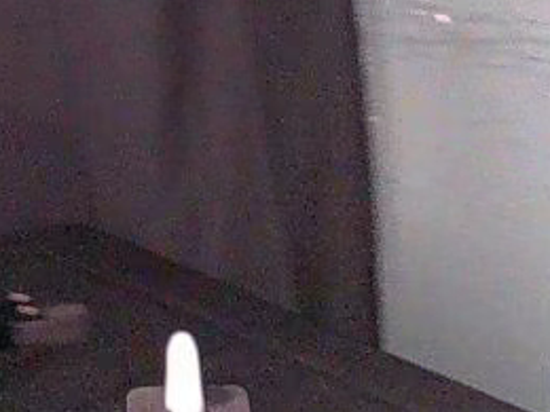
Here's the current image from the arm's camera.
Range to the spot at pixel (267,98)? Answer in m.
0.909 m
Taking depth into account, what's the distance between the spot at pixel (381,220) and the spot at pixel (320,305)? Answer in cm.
11.8 cm
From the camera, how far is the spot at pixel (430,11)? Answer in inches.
33.5 in
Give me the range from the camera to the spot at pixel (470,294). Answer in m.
0.927 m
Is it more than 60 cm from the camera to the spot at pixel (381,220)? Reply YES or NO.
YES
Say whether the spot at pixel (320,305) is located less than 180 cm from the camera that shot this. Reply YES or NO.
YES
